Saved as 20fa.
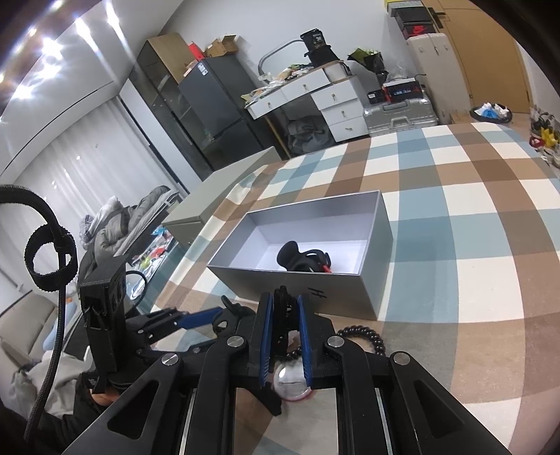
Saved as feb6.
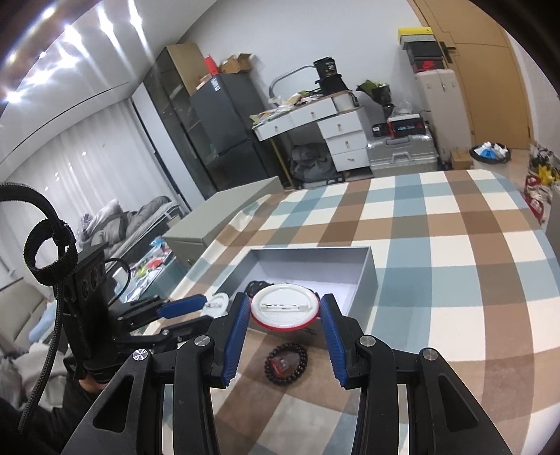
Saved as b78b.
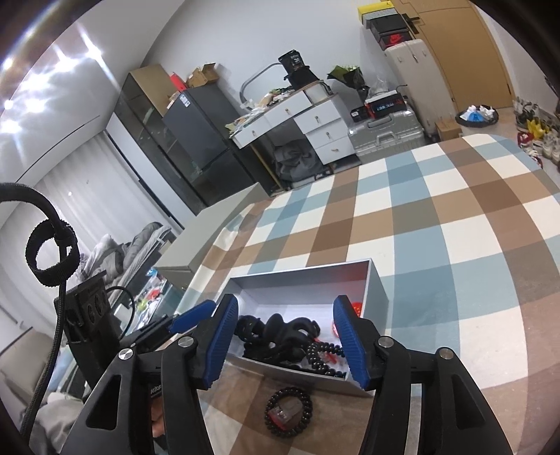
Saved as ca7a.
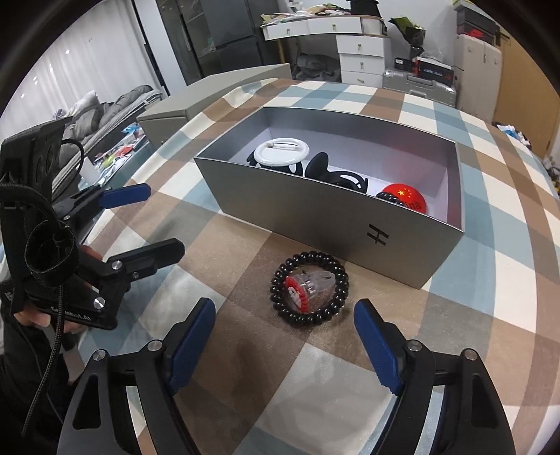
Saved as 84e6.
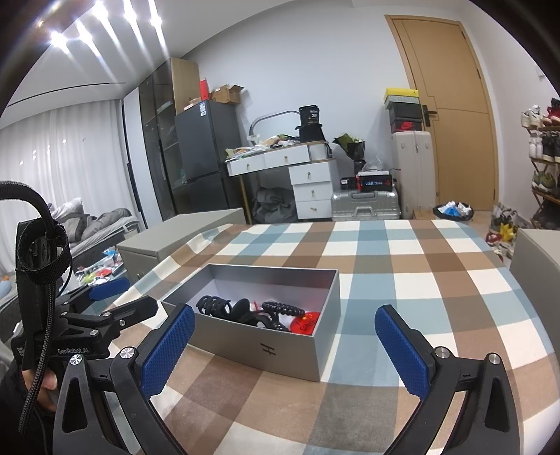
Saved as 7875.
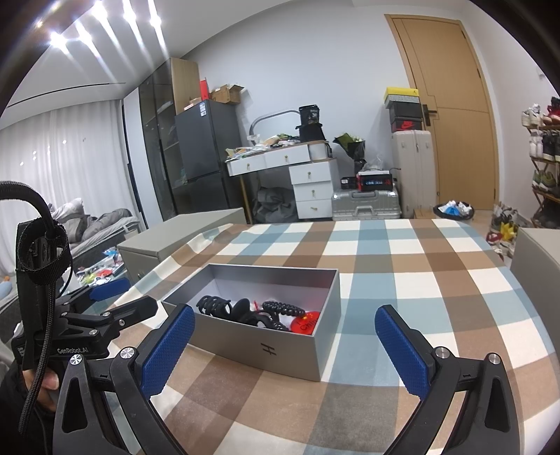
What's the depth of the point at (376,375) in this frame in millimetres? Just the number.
155
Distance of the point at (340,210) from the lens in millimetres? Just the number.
1461
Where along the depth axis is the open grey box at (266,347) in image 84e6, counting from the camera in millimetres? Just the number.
166
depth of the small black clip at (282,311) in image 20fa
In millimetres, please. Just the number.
112
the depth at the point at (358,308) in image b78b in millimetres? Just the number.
198
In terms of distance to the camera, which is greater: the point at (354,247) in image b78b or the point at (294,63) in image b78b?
point at (294,63) in image b78b
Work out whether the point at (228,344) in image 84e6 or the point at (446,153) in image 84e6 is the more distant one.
point at (446,153) in image 84e6
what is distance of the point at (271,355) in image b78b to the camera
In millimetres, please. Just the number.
182
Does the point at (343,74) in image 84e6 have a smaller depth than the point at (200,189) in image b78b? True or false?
true
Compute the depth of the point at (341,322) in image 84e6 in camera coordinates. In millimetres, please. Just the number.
233
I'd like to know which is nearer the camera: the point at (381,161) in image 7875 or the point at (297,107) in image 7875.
point at (381,161) in image 7875
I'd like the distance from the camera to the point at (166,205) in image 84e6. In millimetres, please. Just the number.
2554
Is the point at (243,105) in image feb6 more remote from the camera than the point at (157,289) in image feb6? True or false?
true
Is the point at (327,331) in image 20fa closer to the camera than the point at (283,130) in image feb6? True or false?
true
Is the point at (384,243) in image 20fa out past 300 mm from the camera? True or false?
false
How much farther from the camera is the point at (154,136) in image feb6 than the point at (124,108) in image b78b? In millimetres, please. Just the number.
682
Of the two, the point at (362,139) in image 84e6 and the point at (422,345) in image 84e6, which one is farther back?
point at (362,139) in image 84e6
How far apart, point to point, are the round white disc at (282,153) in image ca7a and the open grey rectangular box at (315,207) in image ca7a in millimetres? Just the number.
60
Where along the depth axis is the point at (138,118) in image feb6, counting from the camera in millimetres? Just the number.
2323
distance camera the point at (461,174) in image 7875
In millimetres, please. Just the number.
1479
